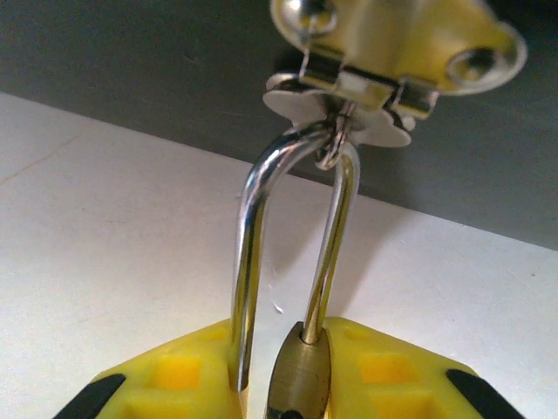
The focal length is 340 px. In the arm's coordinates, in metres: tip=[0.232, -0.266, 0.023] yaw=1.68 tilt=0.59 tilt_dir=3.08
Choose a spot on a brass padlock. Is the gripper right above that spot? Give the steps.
Brass padlock: pixel (301, 371)
Spot straight below the gripper: (285, 336)
Offset right in the picture ~ 0.002 m
Offset up in the picture ~ -0.005 m
Picture right, in the arm's axes = (cos(yaw), sin(yaw)) = (cos(1.68), sin(1.68)) = (-0.109, 0.994)
Picture up, in the arm's axes = (-sin(yaw), cos(yaw)) = (-0.994, -0.109)
Move = offset right * picture right + offset up * picture up = 0.002 * (-0.109, 0.994) + (-0.005) * (-0.994, -0.109) = (0.005, 0.003) m
New position = tip + move = (0.232, -0.266) + (0.005, 0.003) = (0.237, -0.263) m
Distance to move = sqrt(0.005**2 + 0.003**2) = 0.006 m
Lined up (within 0.02 m)? 0.006 < 0.02, so yes
